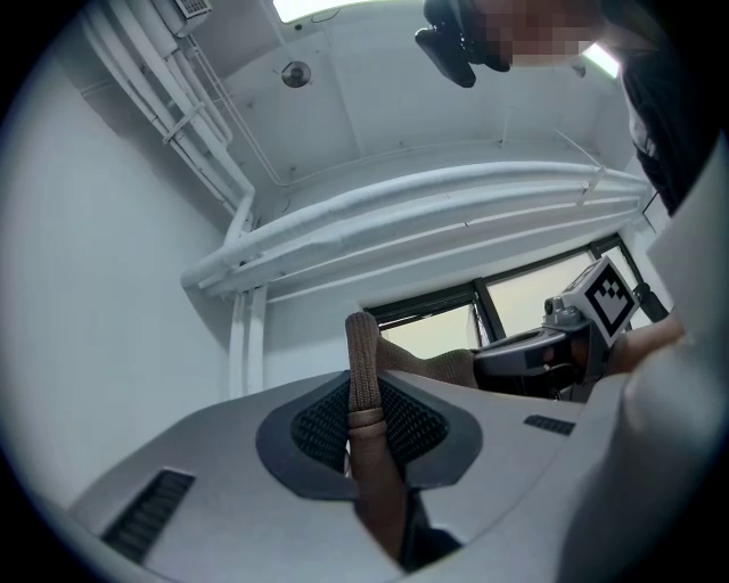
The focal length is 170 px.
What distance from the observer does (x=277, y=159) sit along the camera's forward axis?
1.48 meters

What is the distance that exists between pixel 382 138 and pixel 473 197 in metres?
1.29

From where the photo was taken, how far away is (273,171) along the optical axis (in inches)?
54.63

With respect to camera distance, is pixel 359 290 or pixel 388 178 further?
pixel 388 178

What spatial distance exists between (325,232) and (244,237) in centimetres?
45.2

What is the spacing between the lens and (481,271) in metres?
1.10

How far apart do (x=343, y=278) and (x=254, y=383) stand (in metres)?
0.90

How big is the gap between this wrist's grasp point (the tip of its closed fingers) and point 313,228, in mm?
790

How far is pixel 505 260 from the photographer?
39.42 inches

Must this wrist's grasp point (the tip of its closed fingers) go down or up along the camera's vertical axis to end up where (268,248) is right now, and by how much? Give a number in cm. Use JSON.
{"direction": "up", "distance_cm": 27.5}

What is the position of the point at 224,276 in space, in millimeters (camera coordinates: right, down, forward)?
(-995, -103, 1047)

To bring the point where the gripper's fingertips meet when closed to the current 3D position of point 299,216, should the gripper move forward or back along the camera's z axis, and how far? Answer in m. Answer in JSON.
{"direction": "forward", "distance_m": 0.633}

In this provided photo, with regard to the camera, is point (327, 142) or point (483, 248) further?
point (327, 142)

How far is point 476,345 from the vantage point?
1.26m

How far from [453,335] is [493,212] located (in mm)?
964

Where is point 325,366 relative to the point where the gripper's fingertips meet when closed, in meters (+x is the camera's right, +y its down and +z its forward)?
(-0.246, 0.425, 0.910)

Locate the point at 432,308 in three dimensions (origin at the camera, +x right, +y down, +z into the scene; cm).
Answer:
(52.6, 13.4, 125.2)

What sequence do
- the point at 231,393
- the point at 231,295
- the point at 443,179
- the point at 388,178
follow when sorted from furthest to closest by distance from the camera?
the point at 388,178 > the point at 231,295 > the point at 231,393 > the point at 443,179

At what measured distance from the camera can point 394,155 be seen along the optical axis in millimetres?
1493

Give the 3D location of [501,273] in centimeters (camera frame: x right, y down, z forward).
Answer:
(116.7, -13.9, 121.9)

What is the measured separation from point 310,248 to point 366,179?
1028 mm

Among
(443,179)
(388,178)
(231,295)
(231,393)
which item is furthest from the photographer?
(388,178)

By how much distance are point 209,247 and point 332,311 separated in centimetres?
126.9

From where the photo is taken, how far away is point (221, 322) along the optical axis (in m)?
1.20

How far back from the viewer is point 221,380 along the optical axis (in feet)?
3.35

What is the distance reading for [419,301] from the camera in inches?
51.68
